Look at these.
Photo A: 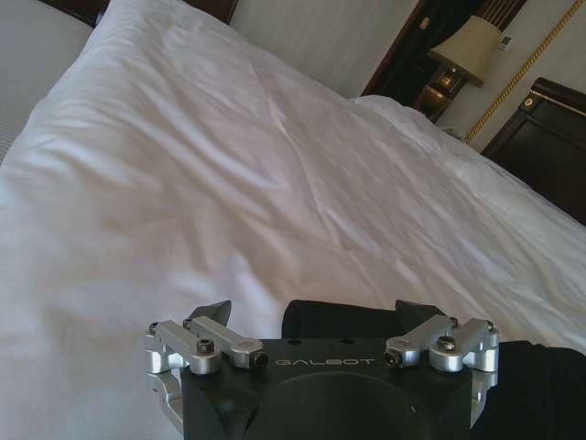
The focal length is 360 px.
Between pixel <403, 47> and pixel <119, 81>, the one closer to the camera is pixel <119, 81>.
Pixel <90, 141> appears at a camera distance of 0.34m.
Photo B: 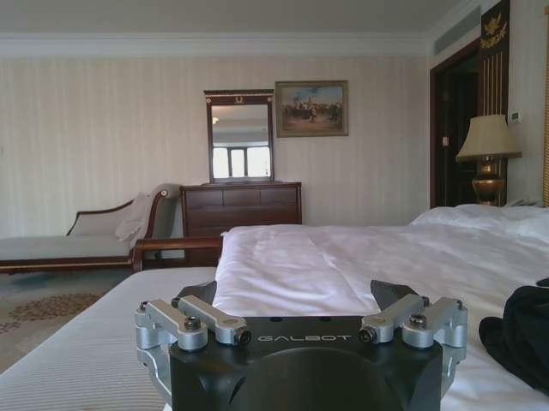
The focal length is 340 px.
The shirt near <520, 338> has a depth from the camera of 0.39m.
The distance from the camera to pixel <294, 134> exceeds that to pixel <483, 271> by 2.92m.
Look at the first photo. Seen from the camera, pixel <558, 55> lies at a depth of 2.12m.
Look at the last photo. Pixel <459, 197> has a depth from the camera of 3.71m.
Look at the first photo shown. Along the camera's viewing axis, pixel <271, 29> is 3.18m out.
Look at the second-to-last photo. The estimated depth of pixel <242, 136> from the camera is 0.53m.
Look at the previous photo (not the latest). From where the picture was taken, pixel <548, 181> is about 1.98m away.
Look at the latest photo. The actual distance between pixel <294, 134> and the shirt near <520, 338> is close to 3.49m.
